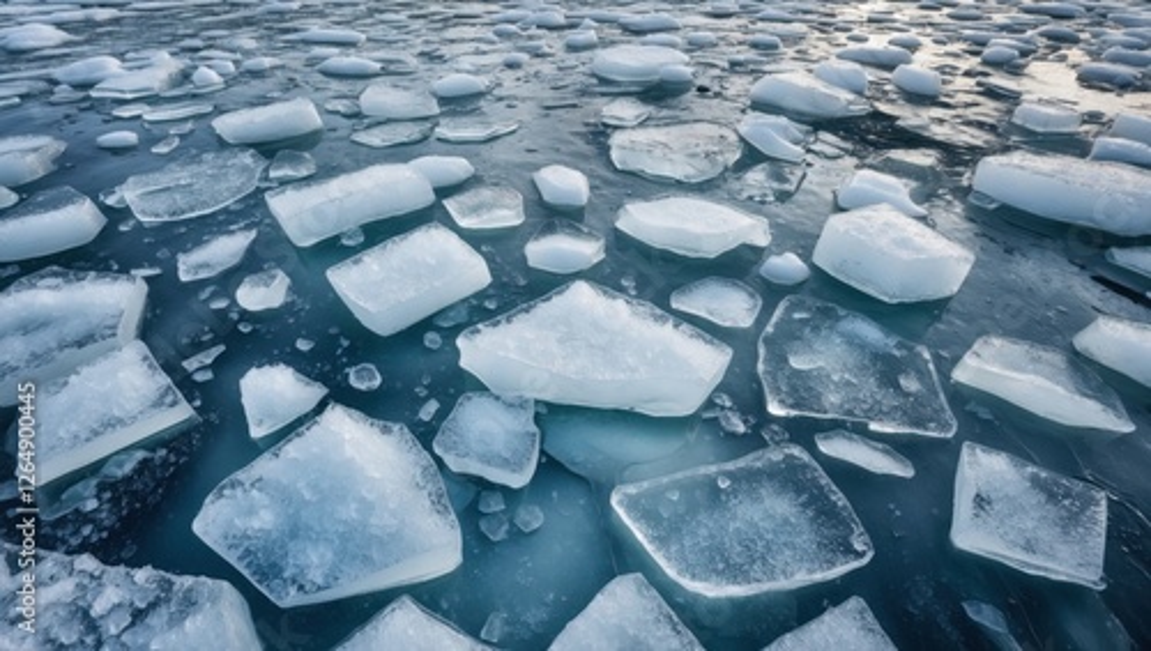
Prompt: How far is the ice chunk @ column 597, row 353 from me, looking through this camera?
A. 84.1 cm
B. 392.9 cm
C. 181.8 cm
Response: C.

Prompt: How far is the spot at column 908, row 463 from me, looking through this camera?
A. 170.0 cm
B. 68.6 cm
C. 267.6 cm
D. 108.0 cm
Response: A.

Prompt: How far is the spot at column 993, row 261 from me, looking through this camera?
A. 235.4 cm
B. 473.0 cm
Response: A.

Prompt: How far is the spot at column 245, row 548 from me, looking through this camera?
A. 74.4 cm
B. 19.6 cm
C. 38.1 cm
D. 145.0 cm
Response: D.

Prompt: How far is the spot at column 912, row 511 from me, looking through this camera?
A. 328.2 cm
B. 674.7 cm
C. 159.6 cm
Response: C.

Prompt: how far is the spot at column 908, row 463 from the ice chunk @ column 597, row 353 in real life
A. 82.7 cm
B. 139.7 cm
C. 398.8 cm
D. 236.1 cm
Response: A.

